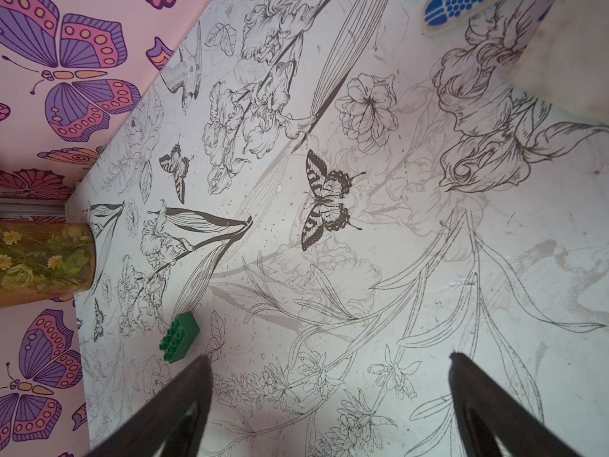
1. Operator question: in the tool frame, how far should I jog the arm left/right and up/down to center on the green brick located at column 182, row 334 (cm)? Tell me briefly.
Move 19.5 centimetres left and 18.2 centimetres down.
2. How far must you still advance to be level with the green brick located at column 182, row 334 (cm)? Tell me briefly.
The green brick located at column 182, row 334: 17.5 centimetres.
